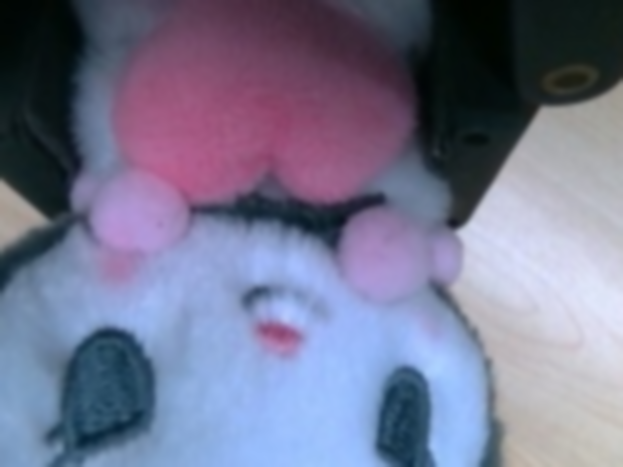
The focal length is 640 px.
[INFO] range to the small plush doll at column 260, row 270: 2.9 in
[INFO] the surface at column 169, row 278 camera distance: 2.8 in
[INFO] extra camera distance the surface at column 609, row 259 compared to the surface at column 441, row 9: 6.5 in
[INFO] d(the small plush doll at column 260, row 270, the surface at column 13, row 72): 1.5 in
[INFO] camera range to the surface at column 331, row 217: 3.1 in
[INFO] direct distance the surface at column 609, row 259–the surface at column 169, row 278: 8.5 in
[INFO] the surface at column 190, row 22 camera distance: 2.8 in
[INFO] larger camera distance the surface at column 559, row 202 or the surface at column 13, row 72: The surface at column 559, row 202
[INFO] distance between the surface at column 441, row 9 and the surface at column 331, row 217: 1.1 in
